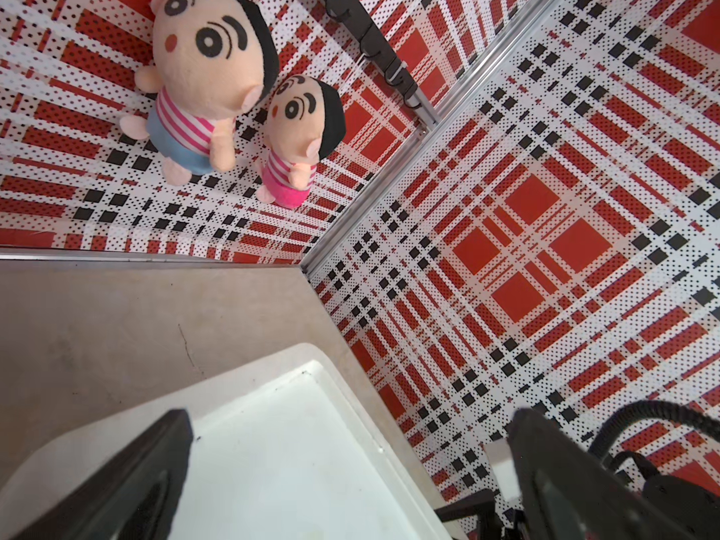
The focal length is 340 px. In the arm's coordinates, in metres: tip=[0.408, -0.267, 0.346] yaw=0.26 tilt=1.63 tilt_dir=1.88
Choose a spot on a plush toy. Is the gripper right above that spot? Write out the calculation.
Plush toy: pixel (213, 73)
Going straight down, the gripper lands: below the image
Gap right in the image ≈ -0.152 m
Gap up in the image ≈ 0.253 m
Image right, in the arm's axes = (cos(yaw), sin(yaw)) = (cos(0.26), sin(0.26)) = (0.966, 0.257)
Image up, in the arm's axes = (-sin(yaw), cos(yaw)) = (-0.257, 0.966)
Move = gap right × image right + gap up × image up = -0.152 × (0.966, 0.257) + 0.253 × (-0.257, 0.966) = (-0.212, 0.205) m
Goal = tip + move = (0.408, -0.267) + (-0.212, 0.205) = (0.196, -0.062) m
Length of the move = √((-0.212)² + 0.205²) = 0.295 m
Lined up (within 0.02 m)? 0.295 ≥ 0.02, so no
